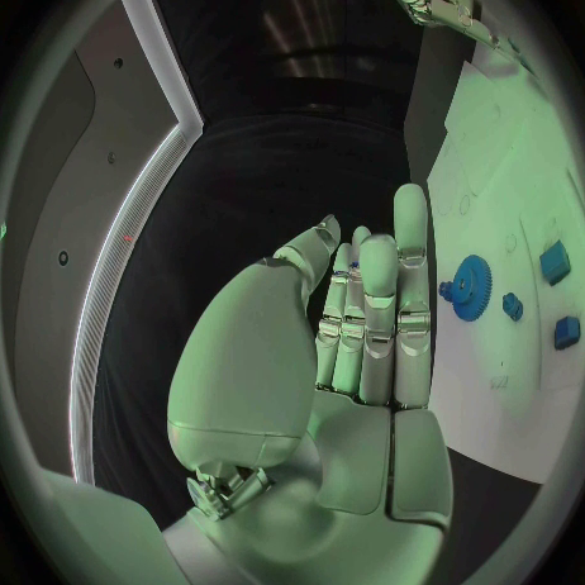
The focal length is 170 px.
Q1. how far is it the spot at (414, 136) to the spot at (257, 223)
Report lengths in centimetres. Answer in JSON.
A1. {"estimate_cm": 66.6}

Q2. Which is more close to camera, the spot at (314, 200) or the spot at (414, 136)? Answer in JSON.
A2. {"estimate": "spot at (414, 136)"}

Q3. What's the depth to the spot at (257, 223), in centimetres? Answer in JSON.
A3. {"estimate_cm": 76.5}

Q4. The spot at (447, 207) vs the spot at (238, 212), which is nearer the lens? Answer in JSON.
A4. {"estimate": "spot at (447, 207)"}

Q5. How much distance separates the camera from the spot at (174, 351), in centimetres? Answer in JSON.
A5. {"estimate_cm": 69.3}

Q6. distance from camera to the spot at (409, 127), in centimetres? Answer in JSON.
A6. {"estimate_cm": 35.9}

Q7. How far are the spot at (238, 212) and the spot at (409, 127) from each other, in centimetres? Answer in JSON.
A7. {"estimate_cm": 77.5}

